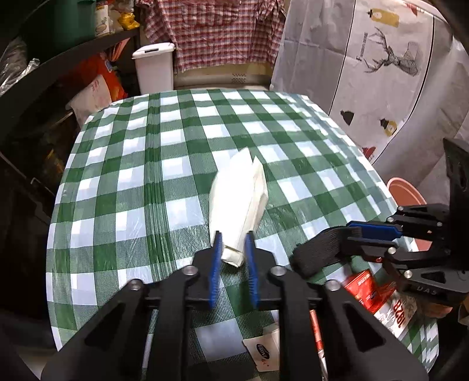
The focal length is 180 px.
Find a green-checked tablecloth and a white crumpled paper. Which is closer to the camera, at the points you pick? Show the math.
Green-checked tablecloth: pixel (123, 176), depth ≈ 17.8 cm
White crumpled paper: pixel (239, 199), depth ≈ 13.5 cm
Depths: 13.5 < 17.8
Answer: white crumpled paper
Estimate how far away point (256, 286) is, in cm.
7.2
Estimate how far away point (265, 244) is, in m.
0.15
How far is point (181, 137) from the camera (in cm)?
22.6
